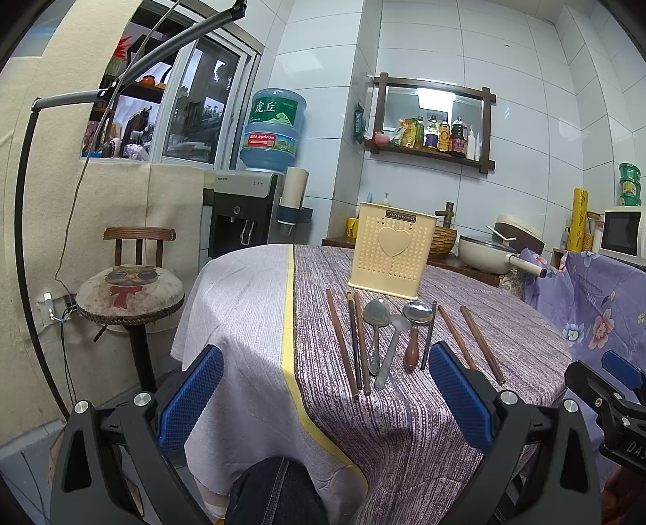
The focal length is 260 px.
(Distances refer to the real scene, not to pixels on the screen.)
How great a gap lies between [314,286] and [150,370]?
24.09 inches

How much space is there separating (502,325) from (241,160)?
49.31 inches

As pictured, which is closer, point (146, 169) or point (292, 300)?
point (292, 300)

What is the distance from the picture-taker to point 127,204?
703mm

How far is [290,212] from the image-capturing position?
101.7 cm

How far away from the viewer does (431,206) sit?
53.48 inches

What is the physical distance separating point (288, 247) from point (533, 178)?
1.467 meters

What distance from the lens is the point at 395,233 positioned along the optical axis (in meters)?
0.428

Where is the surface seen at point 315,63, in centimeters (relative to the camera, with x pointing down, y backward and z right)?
(-109.1, -108.3, -4.7)

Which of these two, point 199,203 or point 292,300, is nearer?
point 292,300

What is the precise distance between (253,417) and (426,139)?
4.829ft

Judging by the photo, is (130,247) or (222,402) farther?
(130,247)

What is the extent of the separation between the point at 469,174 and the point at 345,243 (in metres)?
0.871

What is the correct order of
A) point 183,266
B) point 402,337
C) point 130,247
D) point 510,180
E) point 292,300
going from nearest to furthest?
point 402,337, point 292,300, point 130,247, point 183,266, point 510,180

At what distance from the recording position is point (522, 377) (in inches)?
8.02

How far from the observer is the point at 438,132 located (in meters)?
1.203

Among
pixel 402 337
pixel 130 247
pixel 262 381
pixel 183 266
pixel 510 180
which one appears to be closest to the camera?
pixel 262 381

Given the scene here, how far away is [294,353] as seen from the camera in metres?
0.228

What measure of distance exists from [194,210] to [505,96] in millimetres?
1893

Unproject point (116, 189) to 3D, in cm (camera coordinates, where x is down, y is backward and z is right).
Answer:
(-26.0, -64.6, -71.5)

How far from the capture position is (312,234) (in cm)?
123.0

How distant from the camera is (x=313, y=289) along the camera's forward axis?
42.2cm

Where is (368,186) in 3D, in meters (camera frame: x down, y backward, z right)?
(-0.461, -1.483, 0.276)
